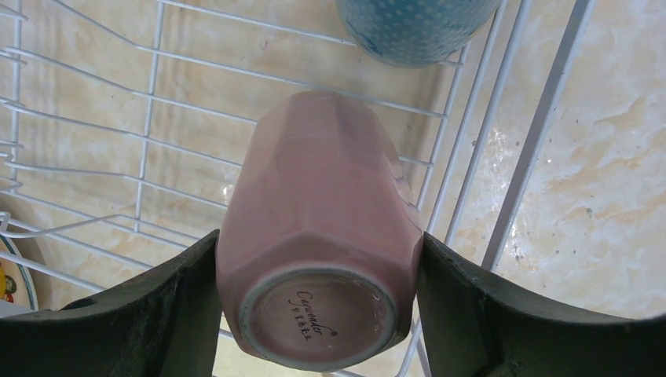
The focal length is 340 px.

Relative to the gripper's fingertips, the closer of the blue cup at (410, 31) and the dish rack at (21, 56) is the blue cup.
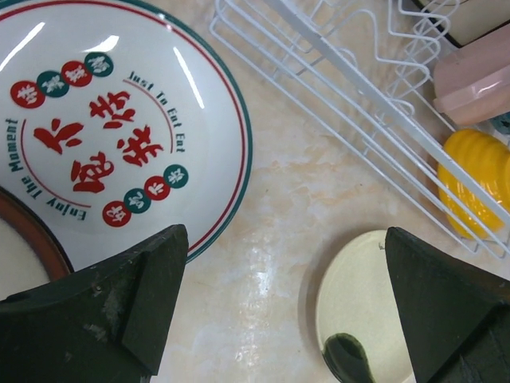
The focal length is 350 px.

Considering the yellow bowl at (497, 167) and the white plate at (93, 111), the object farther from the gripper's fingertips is the yellow bowl.
